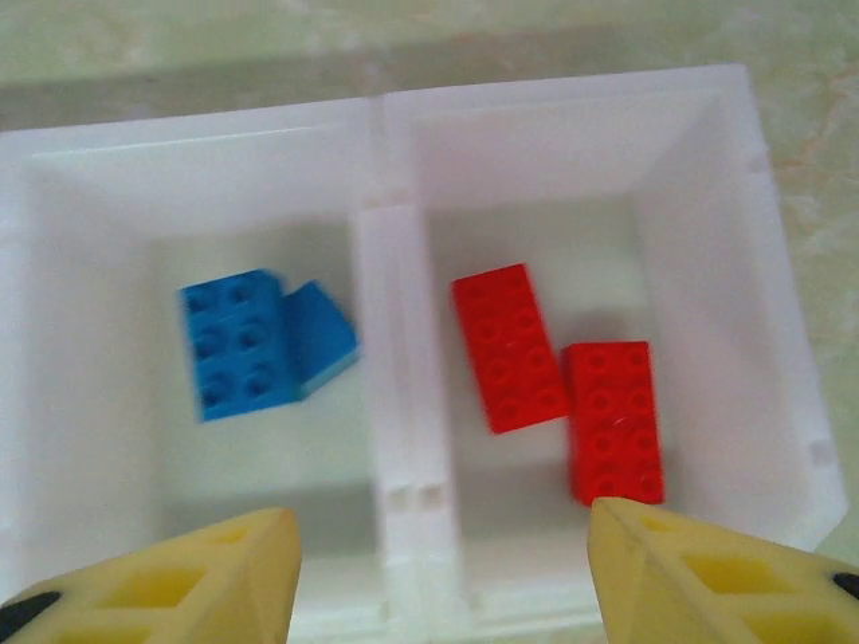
- What width must the gripper clear to close on the blue block at (x=243, y=358)? Measure in centimetres. Leave out the unit.
= 3.2
- How long is the blue block at (x=243, y=358) please? Measure in centimetres. Leave out the unit.
= 4.6
